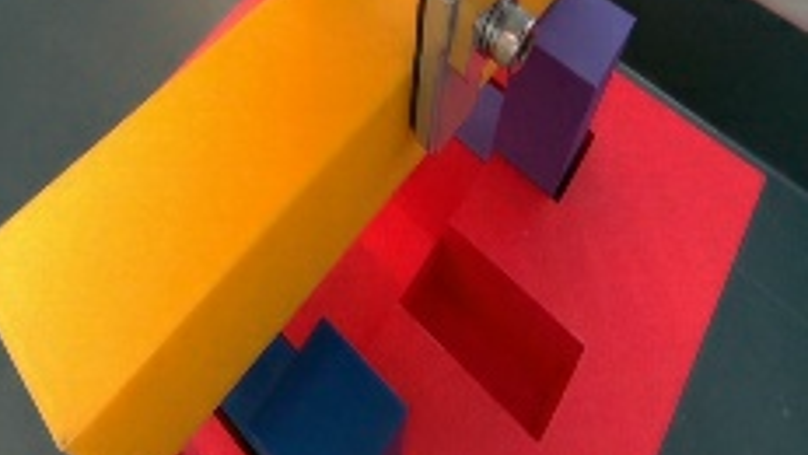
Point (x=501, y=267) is 54 mm above the work surface.
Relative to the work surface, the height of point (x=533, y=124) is 80 mm.
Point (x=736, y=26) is 47 mm above the work surface.
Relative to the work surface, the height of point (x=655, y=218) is 55 mm.
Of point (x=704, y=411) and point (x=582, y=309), point (x=704, y=411) is lower.
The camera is 254 mm above the work surface.
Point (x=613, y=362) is 55 mm above the work surface.
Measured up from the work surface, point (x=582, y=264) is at 54 mm.
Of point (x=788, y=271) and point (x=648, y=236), point (x=788, y=271) is lower.
